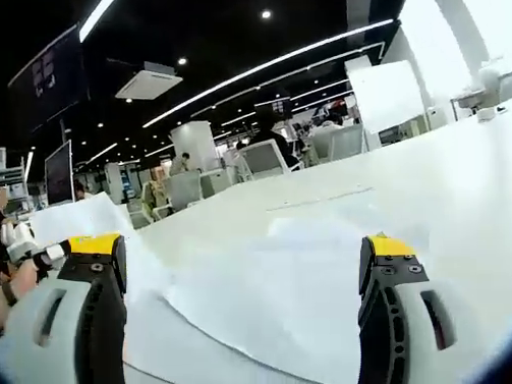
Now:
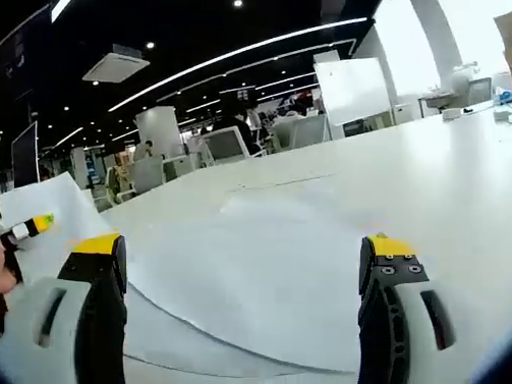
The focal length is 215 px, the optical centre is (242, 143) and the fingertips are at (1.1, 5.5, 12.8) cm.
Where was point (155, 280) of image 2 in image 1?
[197, 304]
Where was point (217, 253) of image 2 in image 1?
[261, 276]
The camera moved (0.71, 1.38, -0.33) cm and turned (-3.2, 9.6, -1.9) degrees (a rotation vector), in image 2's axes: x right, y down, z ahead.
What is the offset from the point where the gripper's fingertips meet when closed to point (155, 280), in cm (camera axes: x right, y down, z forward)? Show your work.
Match in image 1: (197, 304)
Lens distortion: too large to triangulate
Depth by eye ≈ 20.6 cm
Right of the camera ≈ -10.6 cm
Down from the camera ≈ 16.6 cm
Offset = (right, down, depth) - fingertips = (-10.6, 16.6, 20.6) - (1.1, 5.5, 12.8) = (-11.7, 11.1, 7.8) cm
Is that point where the fingertips would close? no
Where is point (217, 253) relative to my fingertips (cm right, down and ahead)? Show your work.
Match in image 1: (261, 276)
Lens distortion: too large to triangulate
Depth by eye ≈ 25.8 cm
Right of the camera ≈ -3.4 cm
Down from the camera ≈ 14.5 cm
Offset = (right, down, depth) - fingertips = (-3.4, 14.5, 25.8) - (1.1, 5.5, 12.8) = (-4.5, 9.0, 13.0) cm
Is that point where the fingertips would close? no
